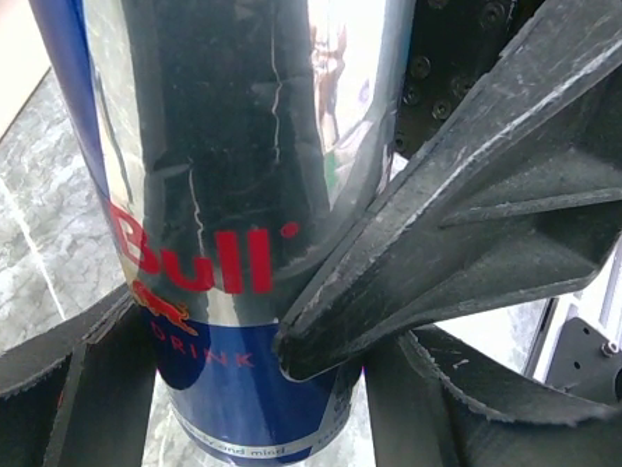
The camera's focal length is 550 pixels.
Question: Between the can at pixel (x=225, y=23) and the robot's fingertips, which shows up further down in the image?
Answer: The robot's fingertips.

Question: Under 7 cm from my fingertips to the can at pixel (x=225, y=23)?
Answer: No.

